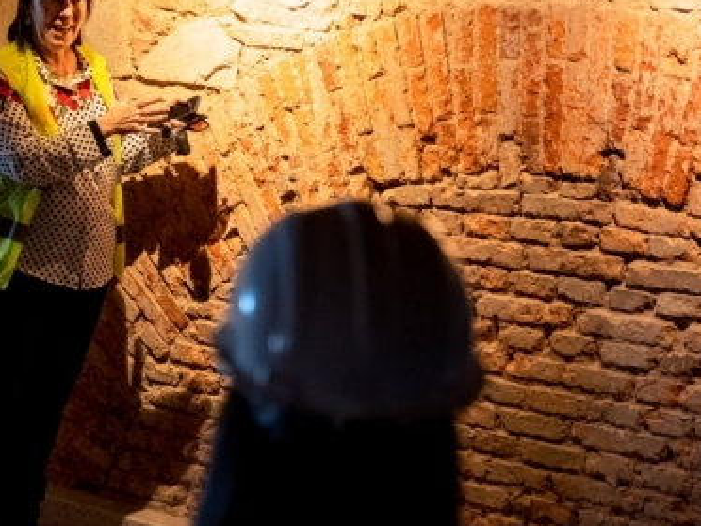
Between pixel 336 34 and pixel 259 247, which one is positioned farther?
pixel 336 34

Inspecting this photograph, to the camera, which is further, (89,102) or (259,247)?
(89,102)

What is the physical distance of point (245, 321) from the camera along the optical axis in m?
1.71

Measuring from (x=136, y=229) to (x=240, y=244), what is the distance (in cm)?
39

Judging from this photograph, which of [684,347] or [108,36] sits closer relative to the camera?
[684,347]

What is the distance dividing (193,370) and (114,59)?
1032 mm

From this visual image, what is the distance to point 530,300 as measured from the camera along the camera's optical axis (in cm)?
440

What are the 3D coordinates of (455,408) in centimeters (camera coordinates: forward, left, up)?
(163, -11, -15)

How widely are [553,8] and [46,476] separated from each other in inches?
87.0

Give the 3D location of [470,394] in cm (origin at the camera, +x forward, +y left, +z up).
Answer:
(165, -12, -14)

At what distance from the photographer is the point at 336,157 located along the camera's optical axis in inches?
184

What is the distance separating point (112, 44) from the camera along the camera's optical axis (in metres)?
5.09

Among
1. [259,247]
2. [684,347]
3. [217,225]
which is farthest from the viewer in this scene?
[217,225]

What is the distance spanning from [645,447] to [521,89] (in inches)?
39.7

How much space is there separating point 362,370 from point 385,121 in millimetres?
3034

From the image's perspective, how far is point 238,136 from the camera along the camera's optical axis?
486cm

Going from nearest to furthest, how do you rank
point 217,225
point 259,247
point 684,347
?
point 259,247 < point 684,347 < point 217,225

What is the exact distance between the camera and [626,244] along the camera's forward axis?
13.9 ft

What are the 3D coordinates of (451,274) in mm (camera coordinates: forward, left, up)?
(1686, -106, -12)

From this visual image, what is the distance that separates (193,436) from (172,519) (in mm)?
275

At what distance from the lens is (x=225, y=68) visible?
16.0ft

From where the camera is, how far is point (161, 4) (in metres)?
4.99

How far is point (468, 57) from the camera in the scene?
4445mm
